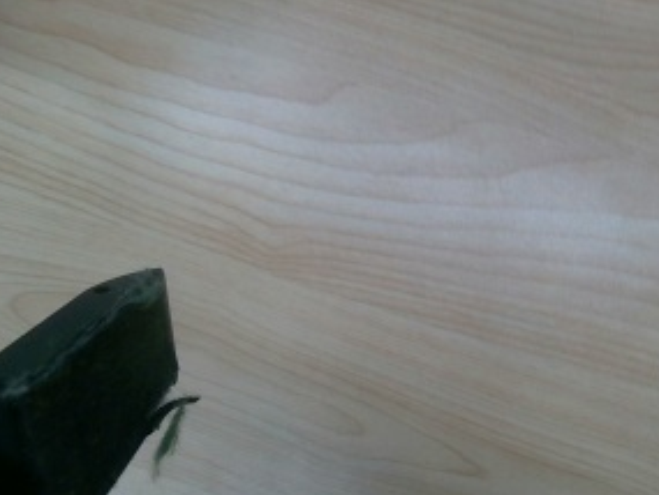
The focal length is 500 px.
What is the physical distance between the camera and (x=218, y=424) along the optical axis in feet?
0.675

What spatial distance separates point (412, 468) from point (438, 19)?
183 mm

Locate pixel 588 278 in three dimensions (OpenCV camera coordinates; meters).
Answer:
(0.103, 0.012, 0.190)

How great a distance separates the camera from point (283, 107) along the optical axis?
0.699 feet

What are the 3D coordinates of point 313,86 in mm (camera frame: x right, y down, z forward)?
(-6, -67, 212)

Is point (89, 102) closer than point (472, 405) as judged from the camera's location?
No

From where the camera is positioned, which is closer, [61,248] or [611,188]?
[611,188]

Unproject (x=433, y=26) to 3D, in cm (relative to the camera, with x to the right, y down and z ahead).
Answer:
(4.4, -9.2, 20.7)

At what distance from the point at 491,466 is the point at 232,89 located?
0.610 ft

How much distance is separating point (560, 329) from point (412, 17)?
0.141m

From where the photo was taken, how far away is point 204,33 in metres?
0.221

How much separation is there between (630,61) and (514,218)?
0.081m

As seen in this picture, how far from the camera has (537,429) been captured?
0.616 ft

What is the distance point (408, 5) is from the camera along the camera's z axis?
0.209 m

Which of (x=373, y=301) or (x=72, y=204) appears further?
(x=72, y=204)

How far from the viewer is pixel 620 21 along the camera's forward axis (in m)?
0.196

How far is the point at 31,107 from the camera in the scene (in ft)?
0.751

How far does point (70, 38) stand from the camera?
22.9 cm

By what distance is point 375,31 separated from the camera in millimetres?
210

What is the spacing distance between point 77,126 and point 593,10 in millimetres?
222

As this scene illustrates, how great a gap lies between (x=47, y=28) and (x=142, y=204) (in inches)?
3.54
